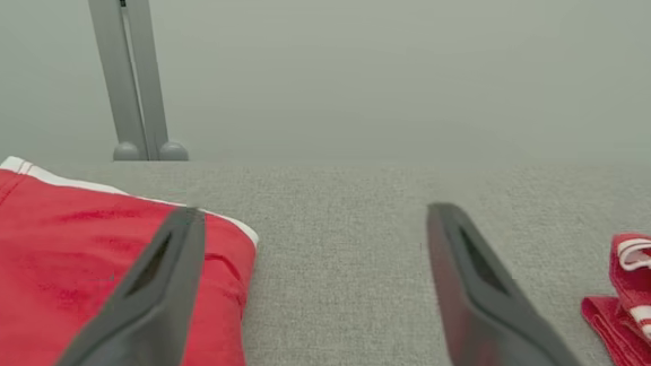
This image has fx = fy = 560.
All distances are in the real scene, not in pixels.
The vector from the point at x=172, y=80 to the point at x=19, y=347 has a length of fifty-nine centimetres.
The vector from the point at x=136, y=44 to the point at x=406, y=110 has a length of thirty-eight centimetres.
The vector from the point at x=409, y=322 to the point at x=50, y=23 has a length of sixty-four centimetres.
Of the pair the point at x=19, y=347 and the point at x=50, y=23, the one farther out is the point at x=50, y=23.
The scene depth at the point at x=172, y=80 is seventy-five centimetres.
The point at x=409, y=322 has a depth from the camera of twenty-nine centimetres.
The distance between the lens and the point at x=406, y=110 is seventy-eight centimetres.
